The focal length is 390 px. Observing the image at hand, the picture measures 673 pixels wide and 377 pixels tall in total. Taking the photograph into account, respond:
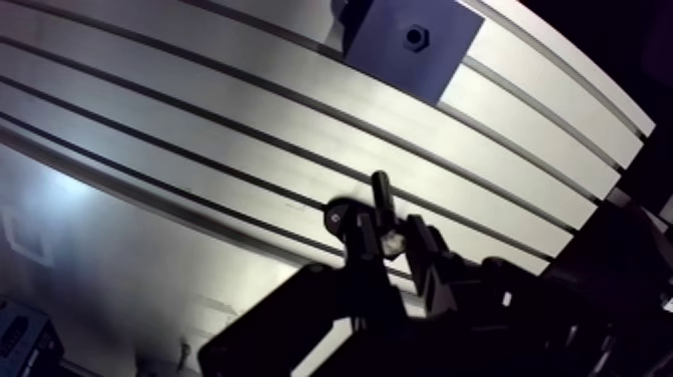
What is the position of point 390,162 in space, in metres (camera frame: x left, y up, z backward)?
(-0.066, 0.029, -0.371)

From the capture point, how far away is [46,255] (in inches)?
17.99

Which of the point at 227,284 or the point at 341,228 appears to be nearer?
the point at 341,228

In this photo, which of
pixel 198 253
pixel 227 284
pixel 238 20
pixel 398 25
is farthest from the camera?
pixel 227 284

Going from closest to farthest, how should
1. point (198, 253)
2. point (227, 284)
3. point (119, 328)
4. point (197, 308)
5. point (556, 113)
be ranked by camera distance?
point (556, 113) → point (198, 253) → point (227, 284) → point (197, 308) → point (119, 328)

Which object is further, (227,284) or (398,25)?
(227,284)

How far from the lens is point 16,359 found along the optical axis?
45.2 cm

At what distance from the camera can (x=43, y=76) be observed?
325 mm

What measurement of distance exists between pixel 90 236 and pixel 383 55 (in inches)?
16.24

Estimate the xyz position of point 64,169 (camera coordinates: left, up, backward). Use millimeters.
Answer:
(303, 27, -379)

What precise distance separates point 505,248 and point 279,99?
0.313 metres

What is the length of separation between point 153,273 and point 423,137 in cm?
36.5

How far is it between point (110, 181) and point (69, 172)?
0.055 m

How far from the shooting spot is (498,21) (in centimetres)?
29.4

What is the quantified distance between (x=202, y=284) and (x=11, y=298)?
0.451 m

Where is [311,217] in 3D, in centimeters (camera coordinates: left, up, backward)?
(1.1, -2.6, -41.0)

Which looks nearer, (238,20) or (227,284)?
(238,20)

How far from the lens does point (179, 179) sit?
0.391 meters

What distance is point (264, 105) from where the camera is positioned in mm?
344

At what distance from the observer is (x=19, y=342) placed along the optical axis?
0.480 meters

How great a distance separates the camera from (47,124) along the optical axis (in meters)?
0.357

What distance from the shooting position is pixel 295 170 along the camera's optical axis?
38.0 centimetres

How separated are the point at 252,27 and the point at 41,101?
0.264 meters
